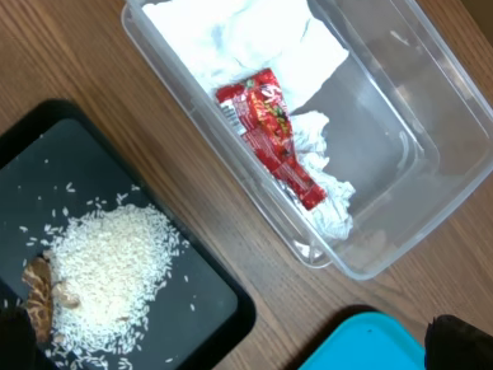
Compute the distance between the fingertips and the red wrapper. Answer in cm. 30.6
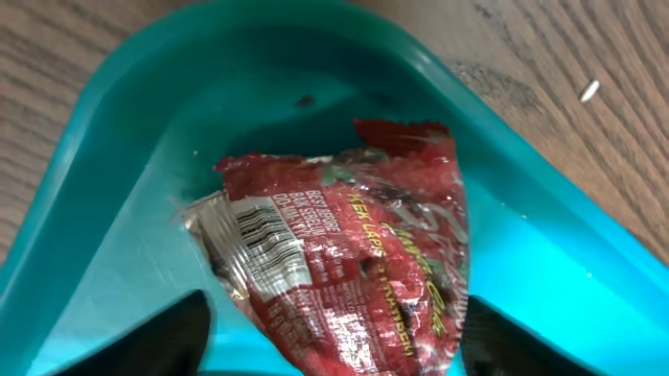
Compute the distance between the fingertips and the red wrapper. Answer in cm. 3.0
